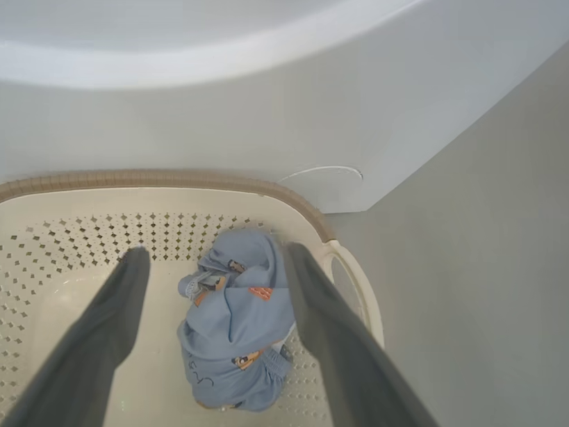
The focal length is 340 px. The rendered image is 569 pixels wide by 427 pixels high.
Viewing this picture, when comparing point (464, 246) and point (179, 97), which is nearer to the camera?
point (179, 97)

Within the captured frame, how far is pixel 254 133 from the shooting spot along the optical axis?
24.3 cm

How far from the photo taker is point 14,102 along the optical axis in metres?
0.161

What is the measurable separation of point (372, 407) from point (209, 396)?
265mm

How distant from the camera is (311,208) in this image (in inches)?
11.24

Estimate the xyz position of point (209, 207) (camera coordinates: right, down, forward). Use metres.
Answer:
(-0.065, -0.005, 0.293)

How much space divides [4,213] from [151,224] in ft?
0.373

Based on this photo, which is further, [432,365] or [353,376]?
[432,365]

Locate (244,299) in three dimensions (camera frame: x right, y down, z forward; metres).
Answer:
(-0.030, 0.064, 0.259)

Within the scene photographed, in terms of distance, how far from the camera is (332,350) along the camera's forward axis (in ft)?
0.255

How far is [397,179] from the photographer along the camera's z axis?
0.381 metres

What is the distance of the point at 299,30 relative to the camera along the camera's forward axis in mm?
184

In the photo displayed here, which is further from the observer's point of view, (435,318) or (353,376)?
(435,318)

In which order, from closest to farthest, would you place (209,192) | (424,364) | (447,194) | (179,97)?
(179,97) < (209,192) < (424,364) < (447,194)

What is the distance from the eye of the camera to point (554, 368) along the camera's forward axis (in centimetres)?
46.9

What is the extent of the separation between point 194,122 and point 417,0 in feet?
0.457

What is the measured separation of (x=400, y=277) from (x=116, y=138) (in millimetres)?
369

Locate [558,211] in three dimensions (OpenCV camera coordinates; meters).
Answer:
(0.425, -0.005, 0.601)

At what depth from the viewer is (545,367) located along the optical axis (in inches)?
18.30

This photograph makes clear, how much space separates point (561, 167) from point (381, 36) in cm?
62.8

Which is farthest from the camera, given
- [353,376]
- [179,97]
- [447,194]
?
[447,194]

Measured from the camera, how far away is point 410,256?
1.540 ft

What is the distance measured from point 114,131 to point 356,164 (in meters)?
0.212
